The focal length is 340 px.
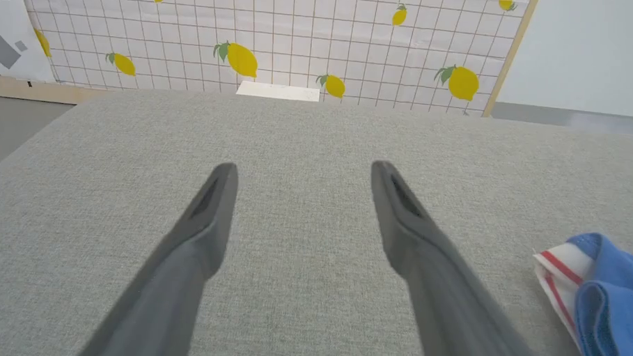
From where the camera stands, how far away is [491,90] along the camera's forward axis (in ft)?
3.03

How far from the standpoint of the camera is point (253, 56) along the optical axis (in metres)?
0.88

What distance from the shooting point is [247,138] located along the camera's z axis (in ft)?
1.13

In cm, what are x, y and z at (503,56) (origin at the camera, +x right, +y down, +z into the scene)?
(47.2, -30.9, 86.2)

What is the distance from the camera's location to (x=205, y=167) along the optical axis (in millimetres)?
305

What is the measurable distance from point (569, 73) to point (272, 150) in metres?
1.15

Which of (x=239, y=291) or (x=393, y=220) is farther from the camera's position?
(x=239, y=291)

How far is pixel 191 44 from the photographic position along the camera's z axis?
864 mm

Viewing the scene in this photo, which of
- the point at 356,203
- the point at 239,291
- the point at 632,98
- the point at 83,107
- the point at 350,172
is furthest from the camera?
the point at 632,98

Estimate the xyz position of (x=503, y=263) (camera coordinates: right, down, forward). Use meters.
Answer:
(0.130, 0.059, 0.250)

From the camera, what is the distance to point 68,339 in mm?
184

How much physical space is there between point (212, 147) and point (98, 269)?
0.495 ft

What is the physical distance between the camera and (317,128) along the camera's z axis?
0.38 metres

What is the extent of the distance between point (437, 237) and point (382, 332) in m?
0.14

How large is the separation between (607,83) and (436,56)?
0.65 metres

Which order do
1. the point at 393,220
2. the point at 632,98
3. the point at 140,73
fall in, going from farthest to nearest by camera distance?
the point at 632,98
the point at 140,73
the point at 393,220

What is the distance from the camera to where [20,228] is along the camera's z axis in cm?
23.9

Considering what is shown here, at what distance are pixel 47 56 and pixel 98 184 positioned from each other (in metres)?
0.93

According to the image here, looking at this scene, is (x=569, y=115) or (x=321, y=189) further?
(x=569, y=115)

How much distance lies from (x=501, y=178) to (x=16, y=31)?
1215 millimetres

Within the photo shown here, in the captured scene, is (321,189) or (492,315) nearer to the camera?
(492,315)

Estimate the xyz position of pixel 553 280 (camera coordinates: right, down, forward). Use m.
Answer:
(0.150, 0.065, 0.229)

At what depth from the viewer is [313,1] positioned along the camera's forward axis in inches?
31.00
